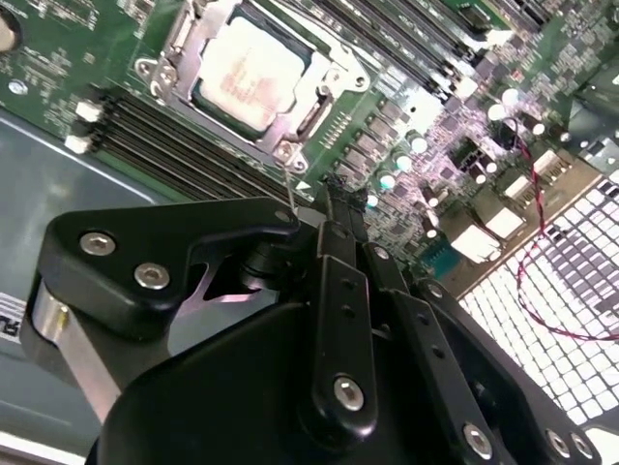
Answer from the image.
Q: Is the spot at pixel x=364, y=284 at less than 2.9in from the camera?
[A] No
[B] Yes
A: [A] No
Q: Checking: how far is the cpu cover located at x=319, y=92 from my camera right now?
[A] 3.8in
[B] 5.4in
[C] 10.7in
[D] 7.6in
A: [D] 7.6in
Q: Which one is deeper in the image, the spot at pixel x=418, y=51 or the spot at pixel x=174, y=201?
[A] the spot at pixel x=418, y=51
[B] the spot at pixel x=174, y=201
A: [B] the spot at pixel x=174, y=201
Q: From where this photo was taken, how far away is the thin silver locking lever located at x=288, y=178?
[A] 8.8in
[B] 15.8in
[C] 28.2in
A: [A] 8.8in
